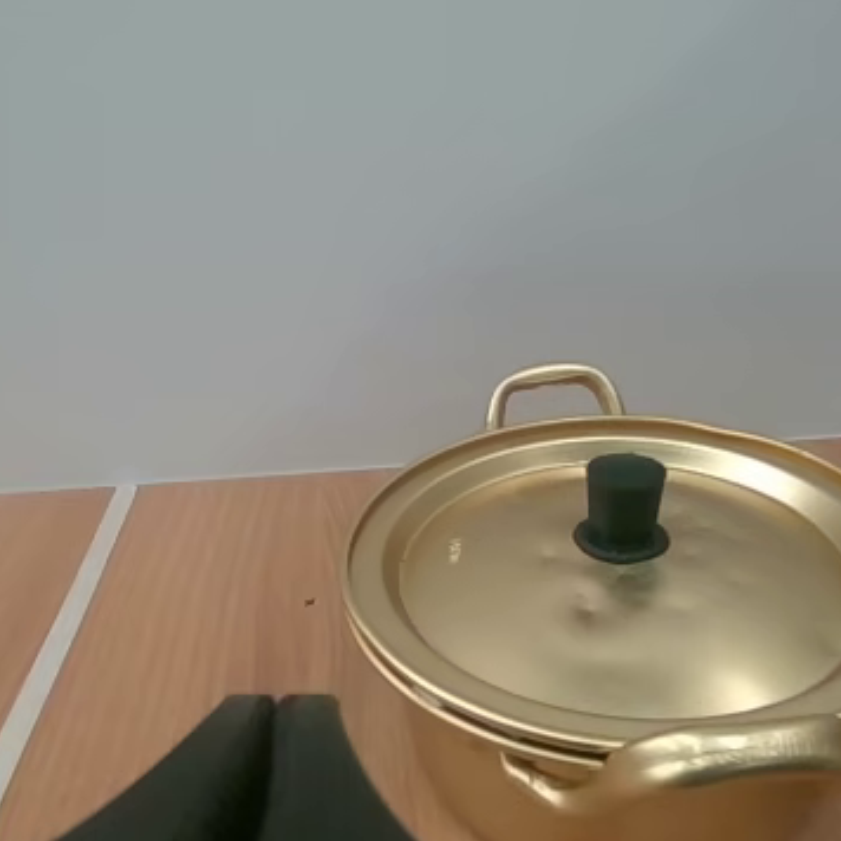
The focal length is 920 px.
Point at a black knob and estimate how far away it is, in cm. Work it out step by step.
Pixel: (627, 509)
Edges: (621, 454), (621, 563)
Size in pixels = 563 − 454 = 109 px
Physical size ≈ 3.1 cm
Distance from the camera = focal length × physical size ÷ size in pixels = 920 × 3.1 ÷ 109 = 26.2 cm
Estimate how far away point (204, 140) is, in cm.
40.0
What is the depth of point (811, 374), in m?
0.463
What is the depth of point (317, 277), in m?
0.434
